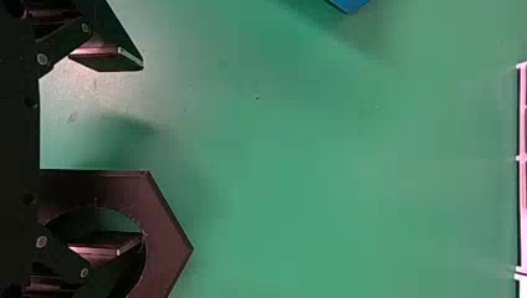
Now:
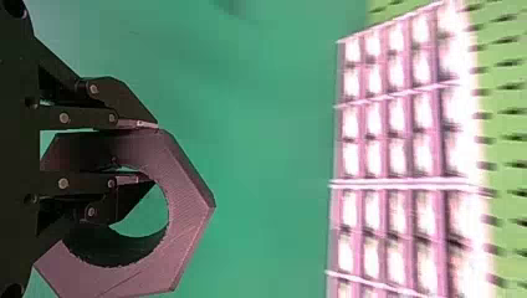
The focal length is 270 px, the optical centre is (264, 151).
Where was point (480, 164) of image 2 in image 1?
out of view
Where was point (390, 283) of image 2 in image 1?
out of view
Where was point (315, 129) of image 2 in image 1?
[486, 193]
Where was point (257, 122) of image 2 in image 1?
[410, 191]
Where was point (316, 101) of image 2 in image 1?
[487, 153]
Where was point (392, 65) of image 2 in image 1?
out of view
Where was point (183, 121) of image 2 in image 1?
[321, 200]
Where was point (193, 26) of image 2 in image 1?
[334, 80]
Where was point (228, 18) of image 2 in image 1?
[374, 62]
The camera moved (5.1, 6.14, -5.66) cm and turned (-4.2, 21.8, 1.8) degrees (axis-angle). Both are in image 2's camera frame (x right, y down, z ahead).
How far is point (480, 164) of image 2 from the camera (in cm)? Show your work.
Match in image 1: out of view, so can't triangulate
Depth ~ 49.8 cm
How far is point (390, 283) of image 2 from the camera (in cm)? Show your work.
Match in image 1: out of view, so can't triangulate
Depth ~ 41.9 cm
